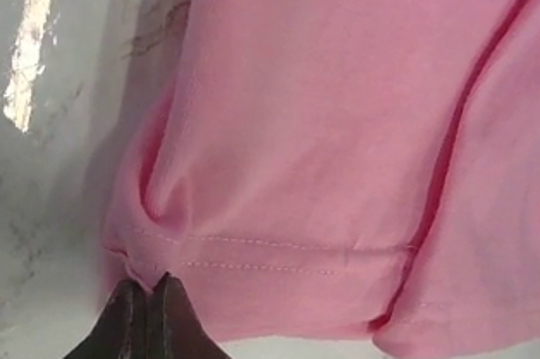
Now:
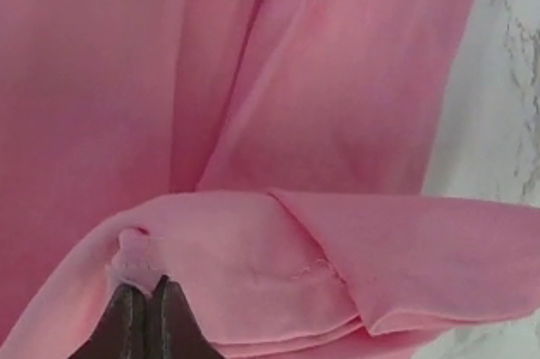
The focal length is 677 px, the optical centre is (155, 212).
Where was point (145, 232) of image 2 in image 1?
moved
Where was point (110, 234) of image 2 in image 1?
moved
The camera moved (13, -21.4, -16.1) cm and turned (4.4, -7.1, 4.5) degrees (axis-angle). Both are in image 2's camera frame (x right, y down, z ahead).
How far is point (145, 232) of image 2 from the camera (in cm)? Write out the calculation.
In image 1: it moved, so can't triangulate
Estimated depth ≈ 15.4 cm
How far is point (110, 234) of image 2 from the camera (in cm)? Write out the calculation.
In image 1: it moved, so can't triangulate
Estimated depth ≈ 15.6 cm
